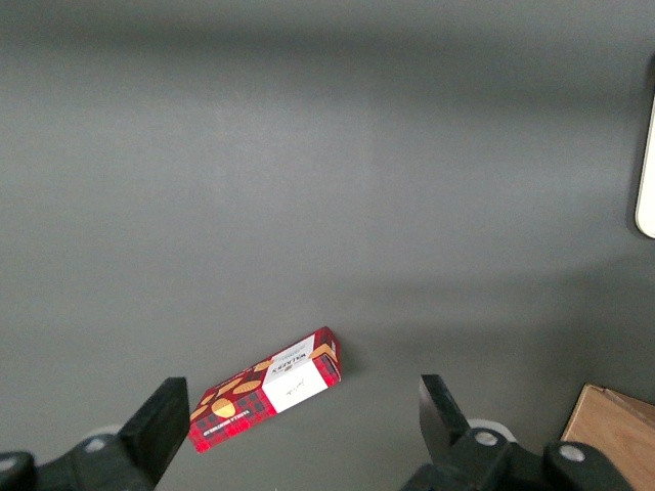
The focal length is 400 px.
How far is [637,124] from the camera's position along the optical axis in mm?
525

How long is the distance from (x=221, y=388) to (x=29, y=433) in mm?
321

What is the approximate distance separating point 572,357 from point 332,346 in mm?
357

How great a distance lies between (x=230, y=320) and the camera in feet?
1.874

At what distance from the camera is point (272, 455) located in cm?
60.1

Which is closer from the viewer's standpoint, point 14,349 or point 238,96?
point 238,96

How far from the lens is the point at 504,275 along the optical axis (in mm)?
557

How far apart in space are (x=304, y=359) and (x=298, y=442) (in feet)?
0.634

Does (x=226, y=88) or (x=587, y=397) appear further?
(x=587, y=397)

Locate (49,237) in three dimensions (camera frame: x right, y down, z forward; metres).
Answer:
(-0.395, -0.018, 0.554)

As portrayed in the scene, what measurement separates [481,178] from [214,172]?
36.2 centimetres

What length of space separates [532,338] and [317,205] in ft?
1.191

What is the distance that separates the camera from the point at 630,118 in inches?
20.63

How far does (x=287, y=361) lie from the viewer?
51.1 centimetres

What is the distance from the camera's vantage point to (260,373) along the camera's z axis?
52.5 cm

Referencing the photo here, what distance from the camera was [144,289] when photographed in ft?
1.853

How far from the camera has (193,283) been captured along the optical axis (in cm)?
56.2

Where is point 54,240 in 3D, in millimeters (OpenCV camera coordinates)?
(-388, -14, 555)

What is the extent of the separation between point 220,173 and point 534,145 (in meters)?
0.425

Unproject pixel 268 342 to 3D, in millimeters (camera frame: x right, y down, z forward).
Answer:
(-90, 133, 576)
